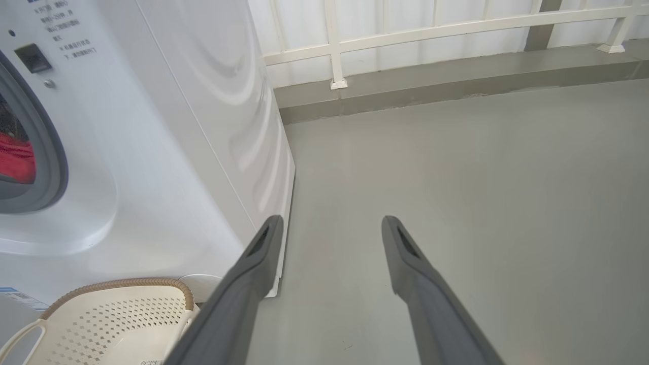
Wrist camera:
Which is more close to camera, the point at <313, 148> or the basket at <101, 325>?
the basket at <101, 325>
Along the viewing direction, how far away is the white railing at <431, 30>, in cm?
The camera is 85.8 cm from the white railing at <431, 30>.
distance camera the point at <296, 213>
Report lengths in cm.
61.9 cm.
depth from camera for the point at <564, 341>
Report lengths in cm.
Estimated at 33.8 cm.
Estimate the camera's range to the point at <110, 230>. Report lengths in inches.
About 12.4 in from the camera.
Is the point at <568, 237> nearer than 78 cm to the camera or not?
yes
